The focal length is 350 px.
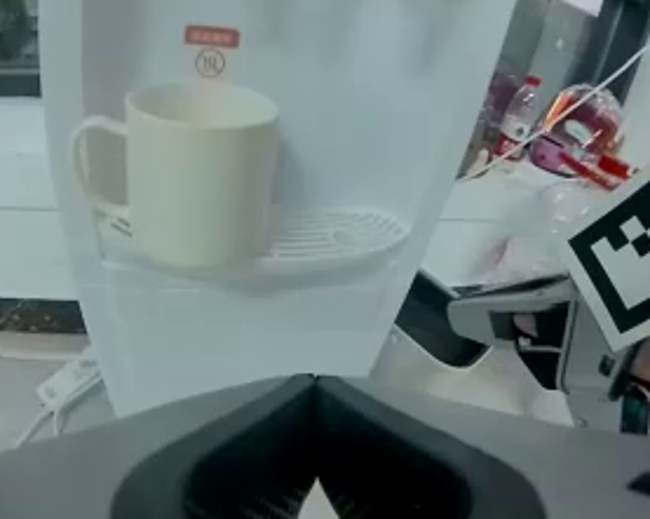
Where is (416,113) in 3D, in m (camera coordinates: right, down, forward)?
(0.072, -0.112, 0.256)

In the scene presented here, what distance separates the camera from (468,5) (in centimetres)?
19.8

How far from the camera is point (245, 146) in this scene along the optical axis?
6.27 inches

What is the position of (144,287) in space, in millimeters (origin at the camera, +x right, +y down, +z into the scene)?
(-138, 24, 255)

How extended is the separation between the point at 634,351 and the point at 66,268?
2.313 feet

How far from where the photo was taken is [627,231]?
0.439 feet

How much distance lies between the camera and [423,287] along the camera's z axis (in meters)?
0.712

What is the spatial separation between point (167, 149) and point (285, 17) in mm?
121

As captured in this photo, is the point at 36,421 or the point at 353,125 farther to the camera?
the point at 36,421

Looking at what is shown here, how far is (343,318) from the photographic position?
342mm

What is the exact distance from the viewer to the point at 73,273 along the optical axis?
23.3 cm

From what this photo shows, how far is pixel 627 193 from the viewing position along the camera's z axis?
0.133m

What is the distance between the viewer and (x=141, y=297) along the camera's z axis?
0.261 m

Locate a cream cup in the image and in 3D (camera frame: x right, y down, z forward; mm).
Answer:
(188,167), at (-64, -42, 154)

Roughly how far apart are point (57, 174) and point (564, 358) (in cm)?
31.3

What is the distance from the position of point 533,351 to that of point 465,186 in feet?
1.812

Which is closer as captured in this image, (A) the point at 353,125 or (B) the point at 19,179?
(A) the point at 353,125

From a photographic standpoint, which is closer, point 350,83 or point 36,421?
point 350,83
